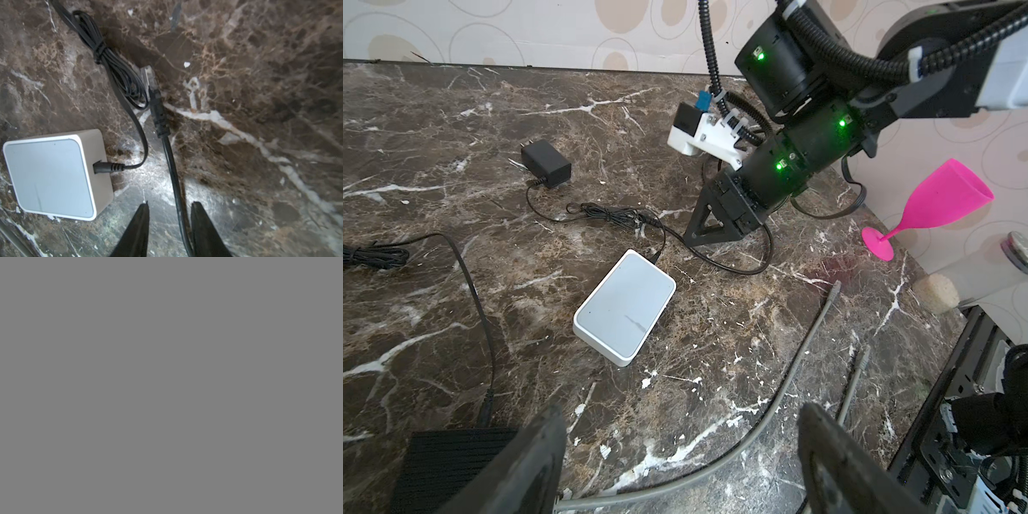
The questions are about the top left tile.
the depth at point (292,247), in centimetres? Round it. Approximately 10 centimetres.
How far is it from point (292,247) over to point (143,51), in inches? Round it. Approximately 6 inches.
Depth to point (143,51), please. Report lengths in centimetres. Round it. Approximately 11 centimetres.
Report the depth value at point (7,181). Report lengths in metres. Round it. Approximately 0.19 metres.
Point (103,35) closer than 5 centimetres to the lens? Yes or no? No.
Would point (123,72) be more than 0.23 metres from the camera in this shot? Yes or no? No.
